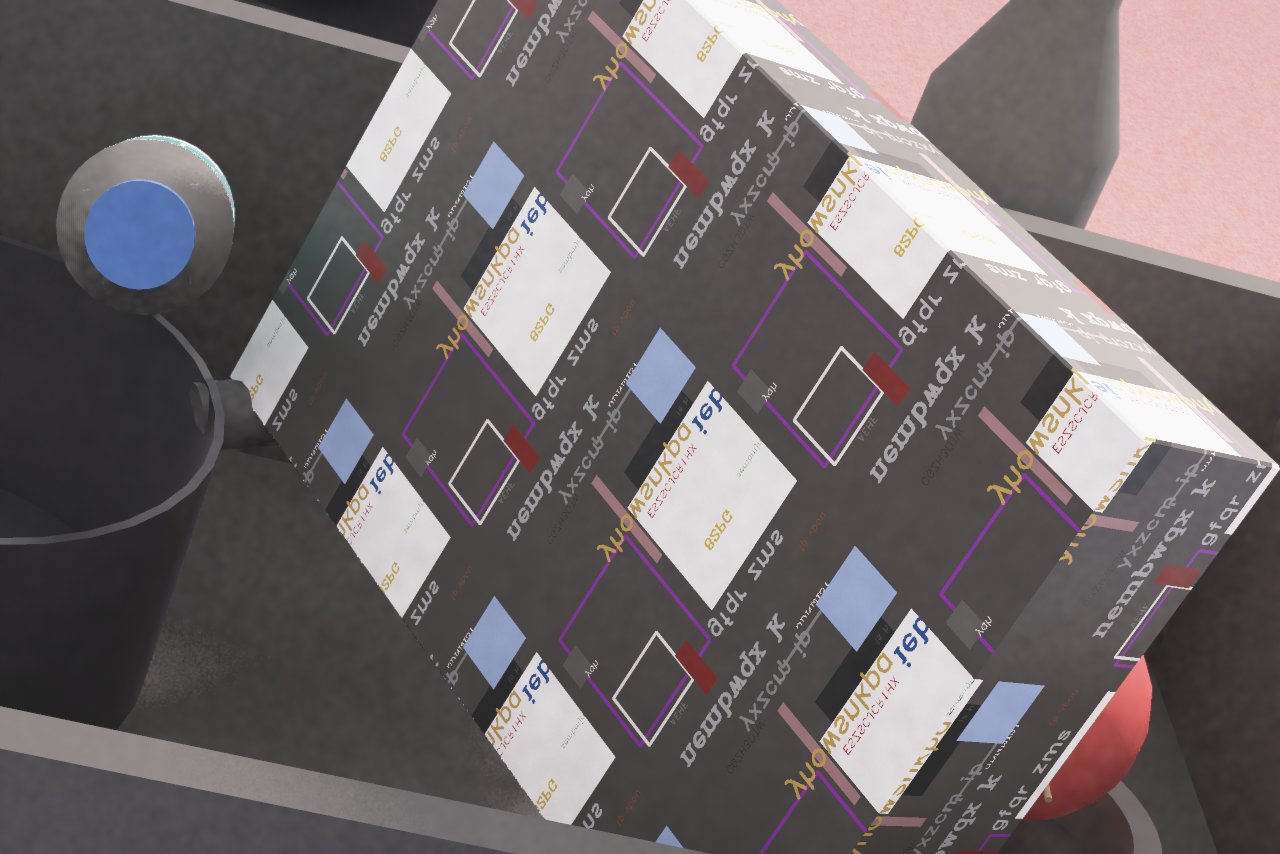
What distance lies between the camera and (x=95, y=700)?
821 mm

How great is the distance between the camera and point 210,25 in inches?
35.71

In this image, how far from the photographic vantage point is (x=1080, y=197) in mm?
1001

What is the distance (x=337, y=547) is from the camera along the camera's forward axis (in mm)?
969

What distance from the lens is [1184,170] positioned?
399.9 centimetres

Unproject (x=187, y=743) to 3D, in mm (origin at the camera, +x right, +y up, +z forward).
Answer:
(-142, -99, 856)

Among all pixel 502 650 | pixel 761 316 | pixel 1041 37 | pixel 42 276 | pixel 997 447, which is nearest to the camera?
pixel 997 447

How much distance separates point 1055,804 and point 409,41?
1437 millimetres

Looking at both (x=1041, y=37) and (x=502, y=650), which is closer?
(x=502, y=650)

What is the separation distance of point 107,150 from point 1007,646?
1.029 ft

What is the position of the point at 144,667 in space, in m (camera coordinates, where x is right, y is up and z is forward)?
(-0.154, -0.075, 0.850)

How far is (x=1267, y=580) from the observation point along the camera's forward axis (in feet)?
3.28

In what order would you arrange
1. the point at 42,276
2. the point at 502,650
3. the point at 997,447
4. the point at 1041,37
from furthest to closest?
the point at 1041,37 > the point at 42,276 > the point at 502,650 > the point at 997,447

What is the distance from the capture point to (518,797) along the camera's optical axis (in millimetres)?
886

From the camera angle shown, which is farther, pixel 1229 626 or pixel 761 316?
pixel 1229 626

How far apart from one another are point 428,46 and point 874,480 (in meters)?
0.23

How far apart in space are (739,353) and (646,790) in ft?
0.38

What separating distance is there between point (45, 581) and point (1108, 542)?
30.8 cm

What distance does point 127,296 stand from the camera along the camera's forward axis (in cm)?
78.6

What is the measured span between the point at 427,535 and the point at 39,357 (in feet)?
0.62

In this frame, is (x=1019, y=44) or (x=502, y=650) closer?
(x=502, y=650)

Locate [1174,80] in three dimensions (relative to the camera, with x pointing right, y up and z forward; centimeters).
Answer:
(84.2, 54.6, 430.2)

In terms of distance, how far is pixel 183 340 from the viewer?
0.87m
